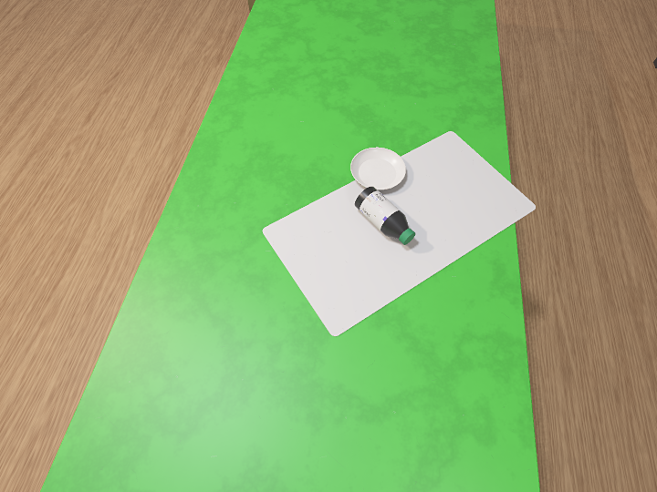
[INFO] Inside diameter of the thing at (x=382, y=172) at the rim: 11.0 cm
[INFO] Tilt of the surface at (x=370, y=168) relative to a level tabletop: 0°
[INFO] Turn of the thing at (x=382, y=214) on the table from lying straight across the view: 51°
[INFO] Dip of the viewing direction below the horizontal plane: 60°
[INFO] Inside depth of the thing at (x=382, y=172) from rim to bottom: 1.5 cm
